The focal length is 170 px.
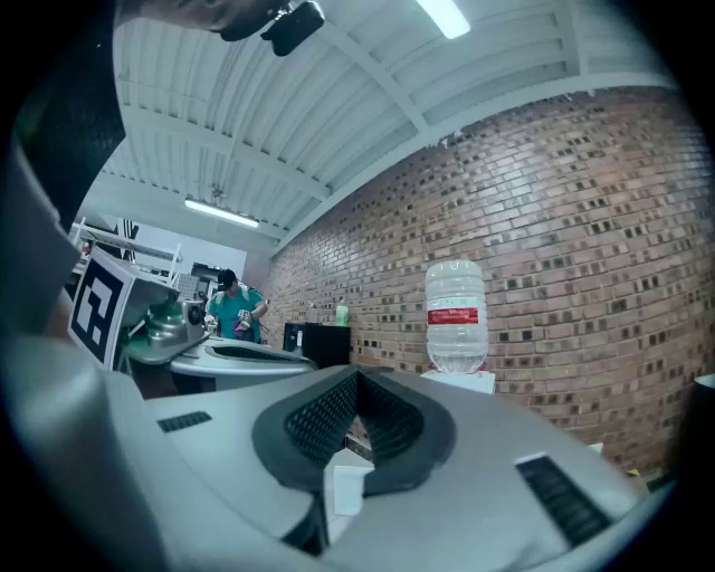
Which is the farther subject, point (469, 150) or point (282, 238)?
point (282, 238)

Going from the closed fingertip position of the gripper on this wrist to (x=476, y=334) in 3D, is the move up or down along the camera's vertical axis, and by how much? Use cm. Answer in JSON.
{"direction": "down", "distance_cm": 12.8}

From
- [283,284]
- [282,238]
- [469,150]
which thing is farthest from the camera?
[282,238]

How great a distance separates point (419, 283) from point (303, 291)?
4.967 feet

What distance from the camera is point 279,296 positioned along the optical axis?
265.3 cm

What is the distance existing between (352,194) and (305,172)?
832 mm

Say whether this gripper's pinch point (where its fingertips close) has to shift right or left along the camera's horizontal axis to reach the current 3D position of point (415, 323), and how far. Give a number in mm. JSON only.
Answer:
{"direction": "right", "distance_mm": 349}

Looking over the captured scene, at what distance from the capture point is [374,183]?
58.09 inches

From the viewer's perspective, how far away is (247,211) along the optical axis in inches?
105.48

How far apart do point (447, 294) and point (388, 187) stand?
1.157 metres

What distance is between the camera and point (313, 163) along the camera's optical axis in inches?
70.89

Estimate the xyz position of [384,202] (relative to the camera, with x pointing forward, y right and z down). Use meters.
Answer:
(1.325, 0.232, -0.665)

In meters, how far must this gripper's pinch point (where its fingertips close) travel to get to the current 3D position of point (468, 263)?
0.645

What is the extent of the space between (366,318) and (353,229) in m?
0.850

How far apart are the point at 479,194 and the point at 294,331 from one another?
148.4 cm

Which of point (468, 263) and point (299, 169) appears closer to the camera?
point (468, 263)

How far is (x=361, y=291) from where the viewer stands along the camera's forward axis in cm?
132.9

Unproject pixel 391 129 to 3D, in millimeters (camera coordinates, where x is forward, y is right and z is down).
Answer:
(1340, 348, -1549)

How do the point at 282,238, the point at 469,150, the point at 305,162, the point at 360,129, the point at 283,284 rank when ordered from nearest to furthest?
1. the point at 469,150
2. the point at 360,129
3. the point at 305,162
4. the point at 283,284
5. the point at 282,238

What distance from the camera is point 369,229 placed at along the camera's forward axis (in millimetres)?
1401

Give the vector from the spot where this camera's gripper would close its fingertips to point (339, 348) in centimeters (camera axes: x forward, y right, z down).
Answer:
(109.3, -12.7, 43.7)

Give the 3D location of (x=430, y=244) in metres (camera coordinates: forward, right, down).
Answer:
(0.976, 0.453, -0.234)

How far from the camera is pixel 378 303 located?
1.184 m

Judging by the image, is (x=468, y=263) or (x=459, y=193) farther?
(x=459, y=193)

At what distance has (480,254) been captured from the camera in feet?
2.471

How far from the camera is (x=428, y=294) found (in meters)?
0.655

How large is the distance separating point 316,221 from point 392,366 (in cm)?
198.7
